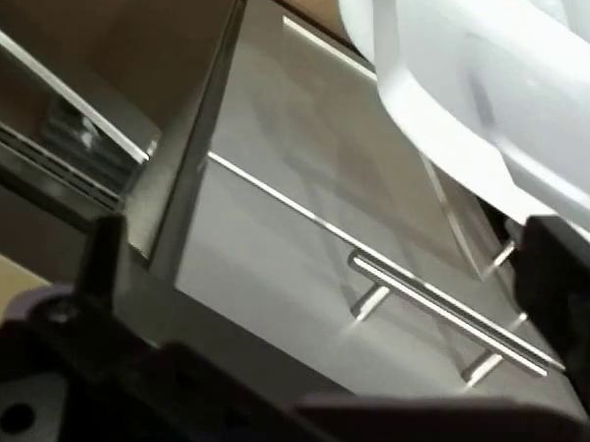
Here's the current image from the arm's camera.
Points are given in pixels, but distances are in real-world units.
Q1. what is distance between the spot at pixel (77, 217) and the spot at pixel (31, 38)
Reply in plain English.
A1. distance from the spot at pixel (77, 217) to the spot at pixel (31, 38) is roughly 9.4 cm

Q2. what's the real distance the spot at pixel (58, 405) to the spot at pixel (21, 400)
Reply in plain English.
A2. The distance separating the spot at pixel (58, 405) and the spot at pixel (21, 400) is roughly 0.6 cm.

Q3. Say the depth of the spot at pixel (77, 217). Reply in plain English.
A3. The spot at pixel (77, 217) lies at roughly 30.1 cm from the camera.

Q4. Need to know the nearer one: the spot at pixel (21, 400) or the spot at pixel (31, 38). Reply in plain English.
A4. Between the spot at pixel (21, 400) and the spot at pixel (31, 38), the lens is nearest to the spot at pixel (21, 400).

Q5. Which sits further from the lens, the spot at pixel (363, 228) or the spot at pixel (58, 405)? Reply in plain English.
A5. Comparing the spot at pixel (363, 228) and the spot at pixel (58, 405), the more distant object is the spot at pixel (363, 228).

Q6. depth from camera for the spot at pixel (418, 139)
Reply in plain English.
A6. The z-distance from the camera to the spot at pixel (418, 139) is 34.0 cm.

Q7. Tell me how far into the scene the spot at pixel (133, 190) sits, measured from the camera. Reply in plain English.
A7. The camera is separated from the spot at pixel (133, 190) by 34.8 cm.

